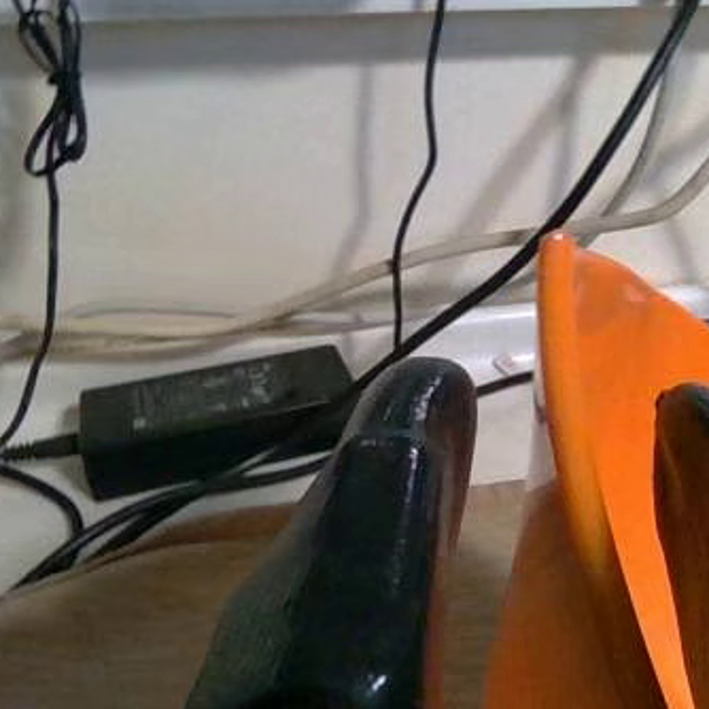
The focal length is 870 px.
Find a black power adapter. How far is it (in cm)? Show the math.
Pixel: (168, 429)
Edges: (76, 448), (337, 398)
Apparent size = √((337 − 76)² + (448 − 398)²) = 266 px
Physical size ≈ 12.2 cm
Distance from the camera = focal length × physical size ÷ apparent size = 870 × 12.2 ÷ 266 = 39.9 cm
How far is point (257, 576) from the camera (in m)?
0.068
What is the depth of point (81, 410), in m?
0.419
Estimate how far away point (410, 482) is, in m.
0.073
